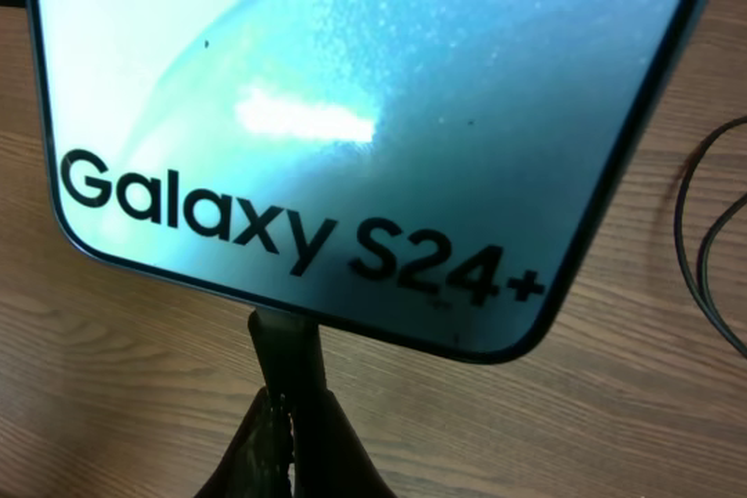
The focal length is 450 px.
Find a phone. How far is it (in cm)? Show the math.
Position in the image: (342, 161)
Edge pixels: (50, 181), (617, 181)
Apparent size = 617 - 50 = 567 px
Physical size: about 7.0 cm
Distance from the camera = focal length * physical size / apparent size = 450 * 7.0 / 567 = 5.6 cm
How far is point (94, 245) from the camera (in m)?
0.065
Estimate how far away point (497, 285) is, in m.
0.055
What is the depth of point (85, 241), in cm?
6.5
